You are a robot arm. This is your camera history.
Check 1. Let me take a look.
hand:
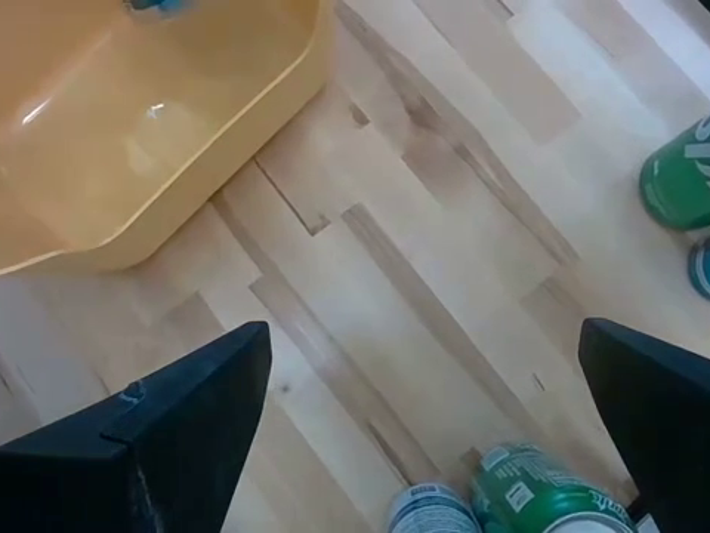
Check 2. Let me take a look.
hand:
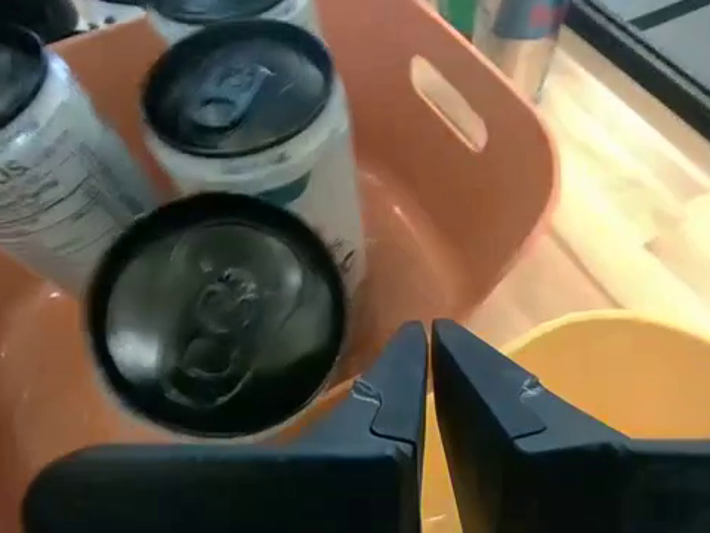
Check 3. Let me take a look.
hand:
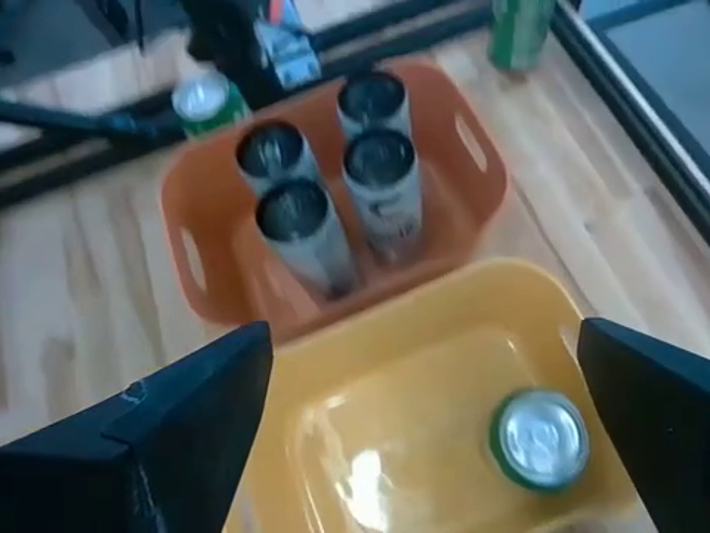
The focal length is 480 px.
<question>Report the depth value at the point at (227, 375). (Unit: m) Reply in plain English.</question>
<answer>I'd estimate 0.084 m.</answer>
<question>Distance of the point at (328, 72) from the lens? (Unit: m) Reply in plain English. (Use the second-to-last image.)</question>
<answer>Roughly 0.135 m from the viewpoint.</answer>
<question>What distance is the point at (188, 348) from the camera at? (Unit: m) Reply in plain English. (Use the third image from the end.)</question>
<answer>0.344 m, roughly.</answer>
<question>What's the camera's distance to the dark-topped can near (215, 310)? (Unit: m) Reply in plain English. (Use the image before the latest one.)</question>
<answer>The depth is 0.107 m.</answer>
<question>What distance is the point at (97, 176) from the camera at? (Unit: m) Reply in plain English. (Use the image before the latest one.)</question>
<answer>Around 0.166 m.</answer>
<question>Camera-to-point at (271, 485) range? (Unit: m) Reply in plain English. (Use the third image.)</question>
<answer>It's 0.389 m away.</answer>
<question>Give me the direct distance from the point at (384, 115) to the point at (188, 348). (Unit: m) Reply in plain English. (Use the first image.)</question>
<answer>~0.219 m</answer>
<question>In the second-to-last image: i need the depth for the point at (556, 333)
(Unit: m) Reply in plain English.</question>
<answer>That's 0.130 m.</answer>
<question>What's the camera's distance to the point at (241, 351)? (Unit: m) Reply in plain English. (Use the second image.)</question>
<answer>The point at (241, 351) sits about 0.105 m away.</answer>
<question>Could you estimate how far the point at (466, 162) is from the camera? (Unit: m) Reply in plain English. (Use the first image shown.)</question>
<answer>I'd estimate 0.352 m.</answer>
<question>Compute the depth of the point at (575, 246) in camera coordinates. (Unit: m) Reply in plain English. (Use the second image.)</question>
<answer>0.276 m from the camera.</answer>
